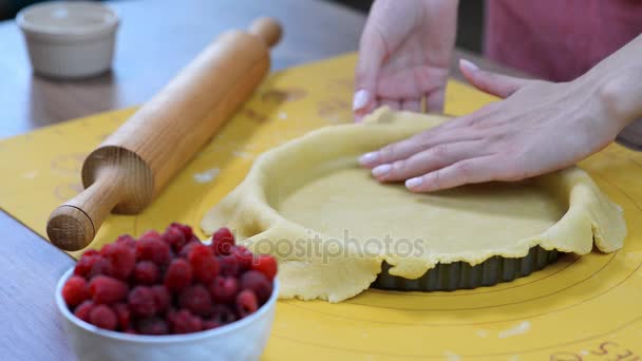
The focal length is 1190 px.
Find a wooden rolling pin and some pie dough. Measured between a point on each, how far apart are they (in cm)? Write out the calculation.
Wooden rolling pin: at (165, 134), depth ≈ 99.9 cm
Pie dough: at (395, 219), depth ≈ 91.4 cm
Offset in the image plane ≈ 19.9 cm
Depth offset = 99.9 - 91.4 = 8.5 cm
Total distance = sqrt(offset in the image plane^2 + depth offset^2) = sqrt(19.9^2 + 8.5^2) = 21.6 cm
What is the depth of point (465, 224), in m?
0.91
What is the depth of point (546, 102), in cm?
97.1
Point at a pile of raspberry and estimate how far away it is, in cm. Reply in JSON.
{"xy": [168, 282], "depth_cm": 68.5}
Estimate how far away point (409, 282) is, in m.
0.85
